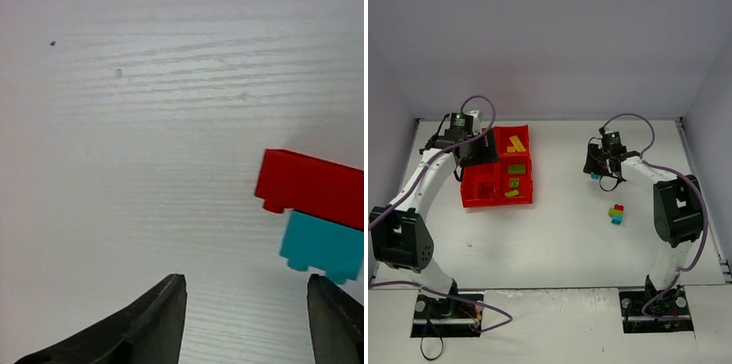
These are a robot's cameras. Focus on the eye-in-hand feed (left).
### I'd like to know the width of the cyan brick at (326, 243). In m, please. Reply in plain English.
A grasp on the cyan brick at (326, 243) requires a jaw opening of about 0.02 m.

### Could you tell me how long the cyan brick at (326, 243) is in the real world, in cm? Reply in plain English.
At full length, the cyan brick at (326, 243) measures close to 3 cm.

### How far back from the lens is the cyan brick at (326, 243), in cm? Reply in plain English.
The cyan brick at (326, 243) sits 16 cm from the camera.

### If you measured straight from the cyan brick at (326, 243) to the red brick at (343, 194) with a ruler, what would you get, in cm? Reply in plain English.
As the crow flies, the cyan brick at (326, 243) to the red brick at (343, 194) is 2 cm.

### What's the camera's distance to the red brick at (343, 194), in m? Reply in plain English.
Seen from the camera, the red brick at (343, 194) lies at a depth of 0.16 m.

